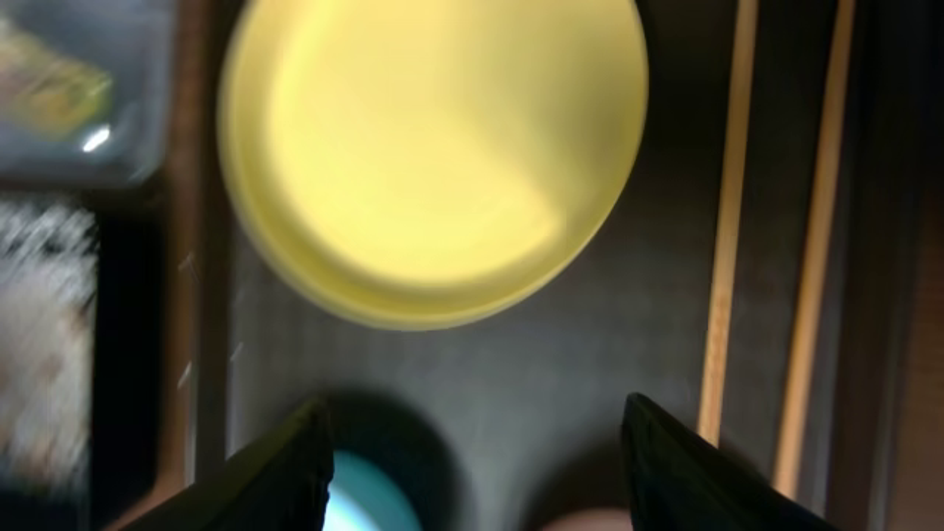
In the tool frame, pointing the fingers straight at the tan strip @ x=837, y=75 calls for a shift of 137 millimeters right and 61 millimeters up.
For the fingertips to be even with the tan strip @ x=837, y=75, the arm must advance 119 millimeters.
